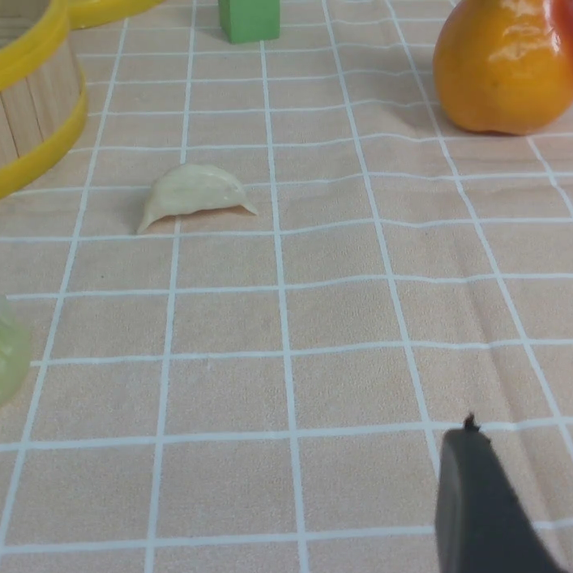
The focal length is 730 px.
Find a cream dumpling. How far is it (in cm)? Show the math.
Pixel: (194, 194)
Endpoints: (145, 202), (242, 185)
Size in the image = sqrt((242 - 145)**2 + (202 - 185)**2) = 98 px
Physical size ~ 4.7 cm
Distance from the camera = focal length * physical size / size in the image = 730 * 4.7 / 98 = 35.0 cm
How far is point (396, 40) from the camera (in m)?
0.51
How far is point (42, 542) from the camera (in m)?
0.24
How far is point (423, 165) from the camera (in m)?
0.39
